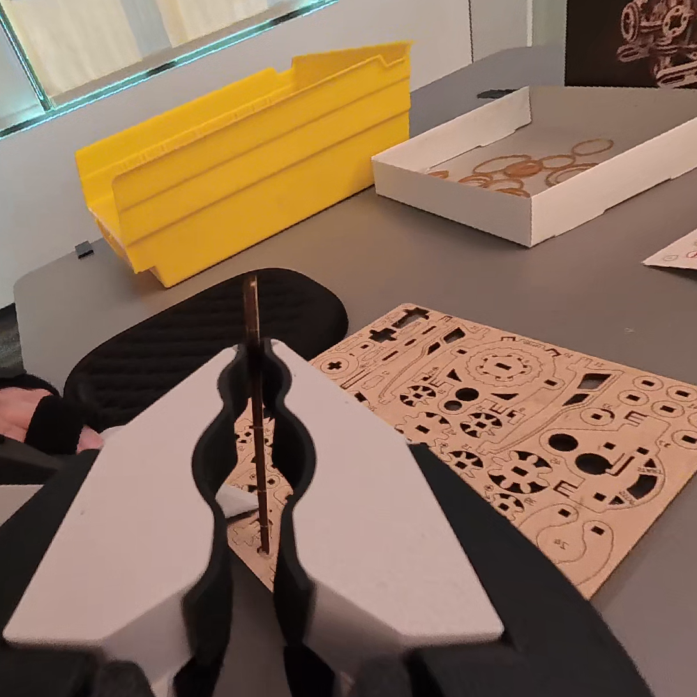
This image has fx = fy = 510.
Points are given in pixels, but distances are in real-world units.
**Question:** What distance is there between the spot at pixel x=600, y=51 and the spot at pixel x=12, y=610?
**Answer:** About 54.1 centimeters

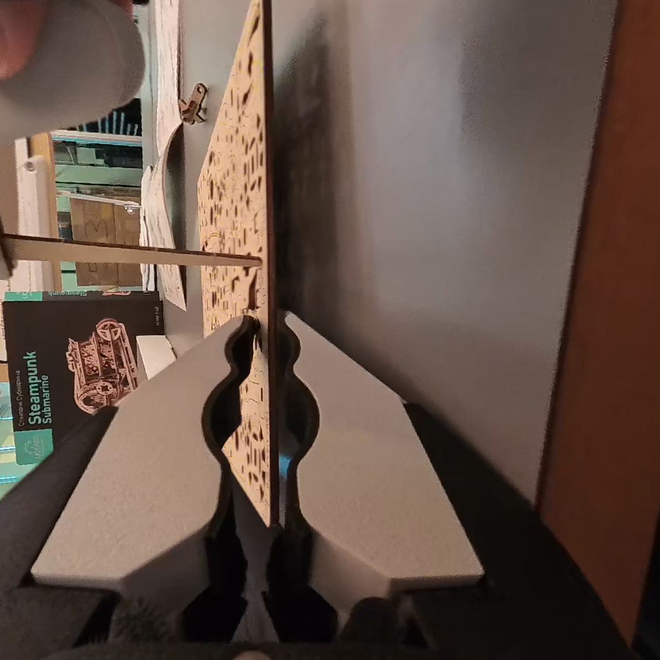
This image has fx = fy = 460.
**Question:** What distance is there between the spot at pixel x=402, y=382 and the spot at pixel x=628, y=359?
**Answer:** About 4.4 centimeters

